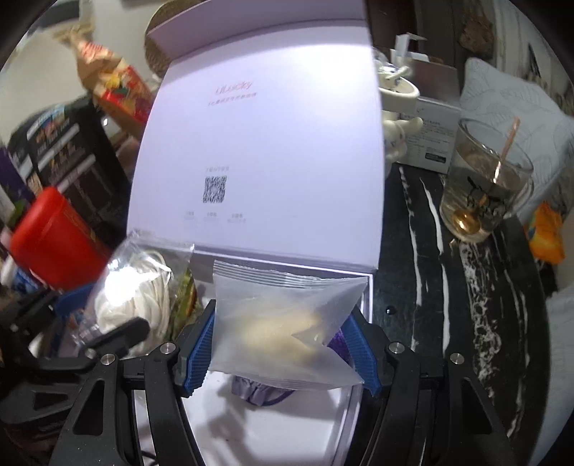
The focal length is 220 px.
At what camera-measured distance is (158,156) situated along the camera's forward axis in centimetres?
16.7

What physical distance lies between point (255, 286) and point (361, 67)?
16.5cm

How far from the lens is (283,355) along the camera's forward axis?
0.090 meters

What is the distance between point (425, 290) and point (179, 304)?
206 mm

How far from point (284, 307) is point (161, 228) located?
0.128 m

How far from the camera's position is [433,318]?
5.69 inches

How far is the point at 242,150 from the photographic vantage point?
0.461 ft

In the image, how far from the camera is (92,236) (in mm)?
196

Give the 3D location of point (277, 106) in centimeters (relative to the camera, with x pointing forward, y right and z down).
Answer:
(13.2, -0.3, -9.6)

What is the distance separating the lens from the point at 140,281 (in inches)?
5.38

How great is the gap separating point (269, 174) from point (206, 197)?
0.050m

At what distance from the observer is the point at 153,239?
165 millimetres

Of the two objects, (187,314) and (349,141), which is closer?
(349,141)

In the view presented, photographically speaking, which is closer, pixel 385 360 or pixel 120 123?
pixel 385 360

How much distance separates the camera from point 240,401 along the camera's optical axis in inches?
5.21

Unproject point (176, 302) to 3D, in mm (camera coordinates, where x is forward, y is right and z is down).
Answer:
(154, -82, 45)

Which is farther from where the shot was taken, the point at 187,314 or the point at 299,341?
the point at 187,314
